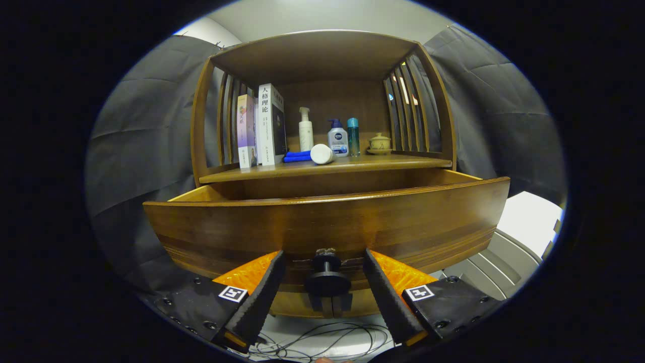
Query: Tell me how far into the scene the blue-capped bottle at pixel [337, 137] sits, measured from the camera. Report lengths in inches. Reply in plain English.
Result: 19.0 inches.
Query: Range to the white pump bottle at pixel [305, 130]? Report lengths in inches. Reply in plain English.
Result: 19.0 inches, roughly.
Query: Distance of the folded blue cloth at pixel [297, 158] from the lens? Report lengths in inches. Reply in plain English.
Result: Close to 17.2 inches.
